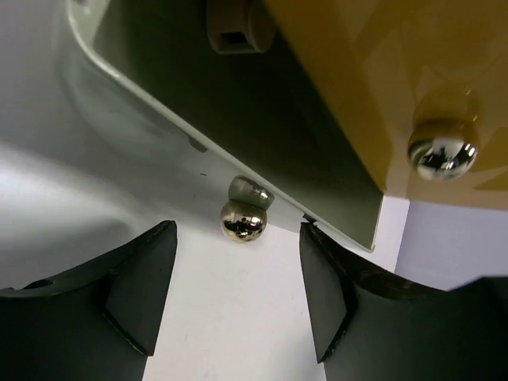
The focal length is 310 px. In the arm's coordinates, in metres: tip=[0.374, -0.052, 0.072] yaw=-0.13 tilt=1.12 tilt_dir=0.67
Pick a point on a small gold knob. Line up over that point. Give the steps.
Small gold knob: pixel (243, 220)
Where the gripper would land: (236, 228)
Error right in the image ≈ 0.000 m
Error up in the image ≈ 0.005 m
Image right, in the arm's axes = (cos(yaw), sin(yaw)) = (cos(-0.13), sin(-0.13)) = (0.992, -0.130)
Image up, in the arm's axes = (-sin(yaw), cos(yaw)) = (0.130, 0.992)
Move = error right · image right + error up · image up = 0.000 · (0.992, -0.130) + 0.005 · (0.130, 0.992) = (0.001, 0.005) m
New position = tip + move = (0.374, -0.052) + (0.001, 0.005) = (0.375, -0.047) m
Length of the move = √(0.001² + 0.005²) = 0.005 m
Lined up before the move (within 0.02 m)? 0.005 < 0.02, so yes
